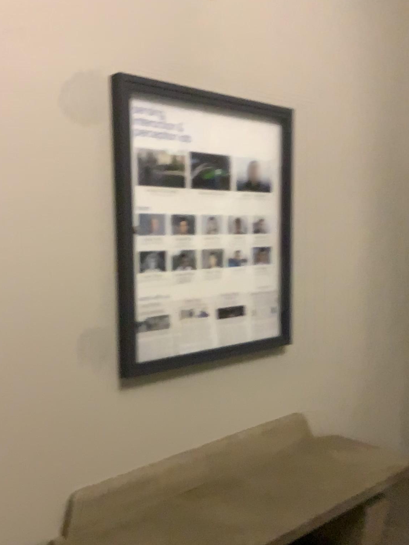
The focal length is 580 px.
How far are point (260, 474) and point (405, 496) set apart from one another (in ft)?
3.97

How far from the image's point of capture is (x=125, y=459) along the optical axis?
89.2 inches

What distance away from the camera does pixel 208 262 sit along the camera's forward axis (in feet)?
8.21

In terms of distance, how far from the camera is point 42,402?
201 centimetres

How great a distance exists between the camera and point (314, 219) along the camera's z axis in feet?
9.82

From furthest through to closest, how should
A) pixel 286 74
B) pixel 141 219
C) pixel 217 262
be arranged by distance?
1. pixel 286 74
2. pixel 217 262
3. pixel 141 219

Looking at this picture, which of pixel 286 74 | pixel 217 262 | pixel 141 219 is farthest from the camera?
pixel 286 74

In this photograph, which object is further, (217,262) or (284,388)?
(284,388)

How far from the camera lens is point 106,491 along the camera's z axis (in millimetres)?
2157

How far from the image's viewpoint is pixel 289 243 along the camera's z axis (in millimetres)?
2858

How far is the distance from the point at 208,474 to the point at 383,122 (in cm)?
223

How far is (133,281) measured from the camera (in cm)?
224

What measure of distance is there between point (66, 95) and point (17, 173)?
335 mm

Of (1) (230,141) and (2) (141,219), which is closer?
(2) (141,219)

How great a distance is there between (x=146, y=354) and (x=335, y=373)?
132 cm

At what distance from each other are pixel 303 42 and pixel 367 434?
2244 millimetres

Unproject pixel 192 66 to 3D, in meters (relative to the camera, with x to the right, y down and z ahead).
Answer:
(-0.05, -0.85, 2.41)

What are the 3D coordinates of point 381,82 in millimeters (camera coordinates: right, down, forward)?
(1020, -1097, 3354)

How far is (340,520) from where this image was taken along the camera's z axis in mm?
2693

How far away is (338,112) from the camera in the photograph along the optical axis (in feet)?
10.1

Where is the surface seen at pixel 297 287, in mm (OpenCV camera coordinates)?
(473, 73, 2922)

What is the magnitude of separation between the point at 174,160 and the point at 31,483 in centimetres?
133

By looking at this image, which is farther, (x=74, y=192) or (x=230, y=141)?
(x=230, y=141)
